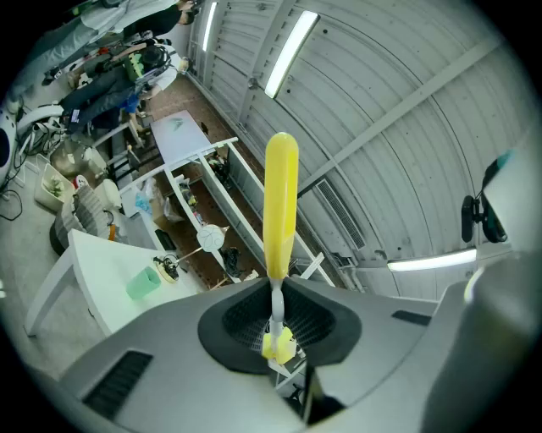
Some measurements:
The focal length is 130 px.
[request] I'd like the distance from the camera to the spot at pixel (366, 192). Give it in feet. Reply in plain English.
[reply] It's 5 feet away.
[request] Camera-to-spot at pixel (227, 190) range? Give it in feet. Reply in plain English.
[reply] About 5 feet from the camera.
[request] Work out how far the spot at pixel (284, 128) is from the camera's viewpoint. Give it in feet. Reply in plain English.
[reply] Its depth is about 7 feet.
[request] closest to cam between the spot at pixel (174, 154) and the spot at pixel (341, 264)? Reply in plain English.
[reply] The spot at pixel (174, 154) is in front.
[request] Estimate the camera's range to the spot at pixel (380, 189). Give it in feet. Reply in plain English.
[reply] Looks like 5 feet.
